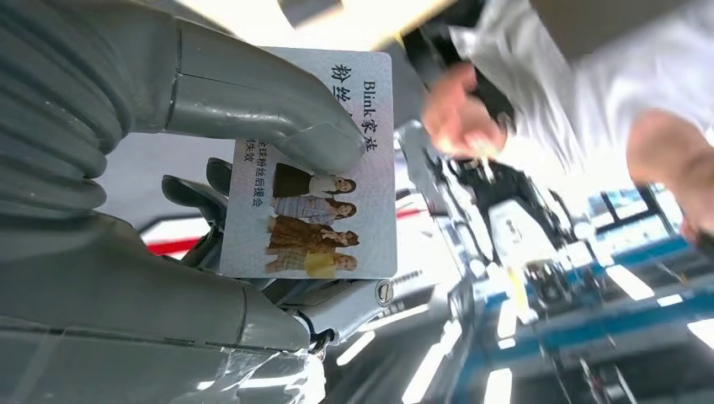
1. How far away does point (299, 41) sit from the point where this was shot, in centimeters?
It's about 50.4 centimeters away.
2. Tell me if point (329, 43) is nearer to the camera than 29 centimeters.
no
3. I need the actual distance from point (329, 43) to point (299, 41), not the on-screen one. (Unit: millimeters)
They're about 51 millimeters apart.
